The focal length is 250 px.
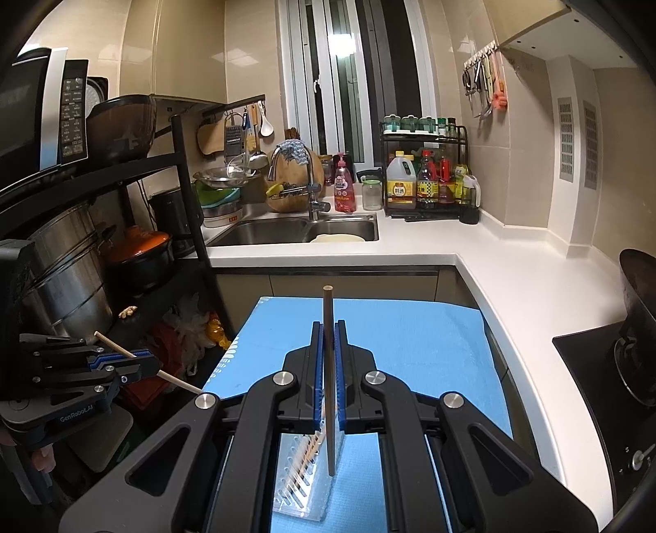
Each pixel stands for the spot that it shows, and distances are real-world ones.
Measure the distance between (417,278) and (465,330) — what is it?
295 millimetres

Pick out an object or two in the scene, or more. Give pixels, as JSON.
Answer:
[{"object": "dark chopstick", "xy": [329, 369]}]

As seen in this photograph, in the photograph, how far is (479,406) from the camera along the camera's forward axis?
11.95 inches

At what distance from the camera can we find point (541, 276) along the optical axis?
50.4cm

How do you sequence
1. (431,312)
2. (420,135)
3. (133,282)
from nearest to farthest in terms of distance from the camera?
(431,312) < (133,282) < (420,135)

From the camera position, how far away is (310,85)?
1.086 metres

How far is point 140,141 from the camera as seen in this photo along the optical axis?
47.1cm

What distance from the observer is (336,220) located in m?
1.144

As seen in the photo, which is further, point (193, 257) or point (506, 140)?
point (193, 257)

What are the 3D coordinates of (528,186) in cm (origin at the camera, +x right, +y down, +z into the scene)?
(69.6, -28.5, 62.9)

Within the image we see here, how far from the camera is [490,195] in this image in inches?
31.32

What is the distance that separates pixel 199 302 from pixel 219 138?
881 millimetres

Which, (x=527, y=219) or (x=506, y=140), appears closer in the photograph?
(x=506, y=140)

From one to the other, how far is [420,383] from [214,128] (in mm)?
1455

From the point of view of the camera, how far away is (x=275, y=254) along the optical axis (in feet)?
2.593

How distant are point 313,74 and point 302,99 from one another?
0.163 metres

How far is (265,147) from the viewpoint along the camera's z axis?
1164 millimetres

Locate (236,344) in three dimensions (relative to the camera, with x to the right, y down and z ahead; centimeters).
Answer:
(-19.5, 16.1, 50.0)
